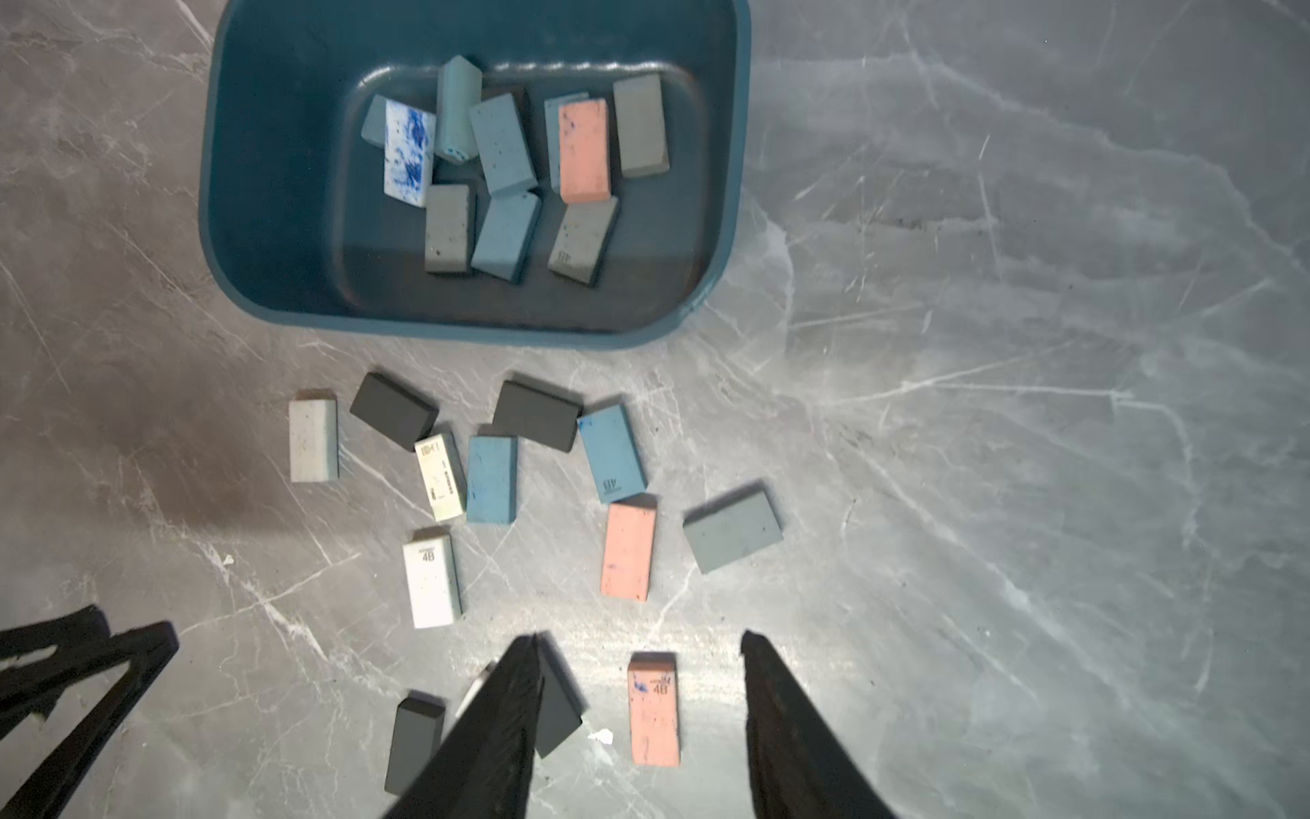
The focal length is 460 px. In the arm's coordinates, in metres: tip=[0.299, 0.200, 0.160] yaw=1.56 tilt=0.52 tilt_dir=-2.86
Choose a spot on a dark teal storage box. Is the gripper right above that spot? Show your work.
Dark teal storage box: at (269, 213)
Going straight down, the gripper lands at: (688, 517)
Offset right in the image: about -0.215 m
Offset up in the image: about 0.144 m
Image right, in the arm's axes = (cos(yaw), sin(yaw)) = (cos(1.56), sin(1.56)) = (0.011, 1.000)
Image up, in the arm's axes = (-sin(yaw), cos(yaw)) = (-1.000, 0.011)
Move = offset right * image right + offset up * image up = -0.215 * (0.011, 1.000) + 0.144 * (-1.000, 0.011) = (-0.146, -0.213) m
New position = tip + move = (0.299, 0.200) + (-0.146, -0.213) = (0.153, -0.013) m
Length of the move = sqrt((-0.146)^2 + (-0.213)^2) = 0.258 m
Lined up (within 0.02 m)? 0.258 >= 0.02, so no
